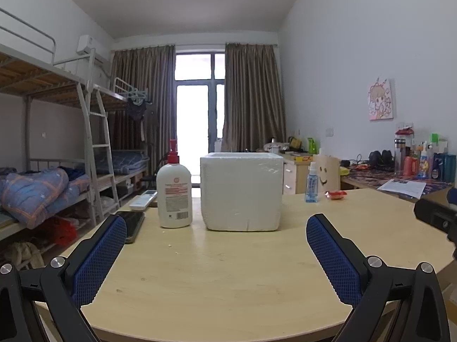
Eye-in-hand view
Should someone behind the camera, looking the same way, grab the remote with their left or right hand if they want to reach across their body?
Right.
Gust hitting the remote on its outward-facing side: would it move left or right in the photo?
Right.
